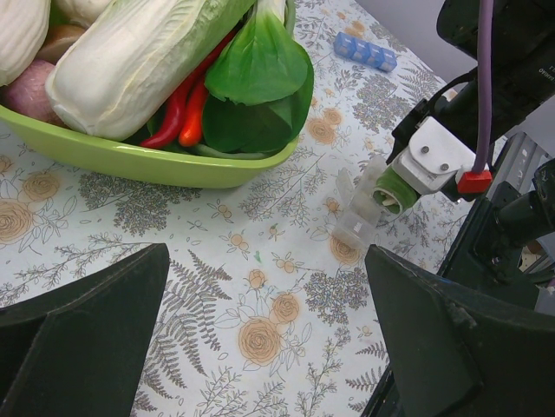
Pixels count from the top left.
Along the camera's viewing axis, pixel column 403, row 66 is 63.8 cm out.
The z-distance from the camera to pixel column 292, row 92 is 28.9 cm.
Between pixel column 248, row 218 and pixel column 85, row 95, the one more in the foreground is pixel column 85, row 95.
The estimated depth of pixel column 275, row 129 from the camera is 29.9 cm.
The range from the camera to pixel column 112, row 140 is 25.9 cm.
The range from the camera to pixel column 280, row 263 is 34.9 cm.
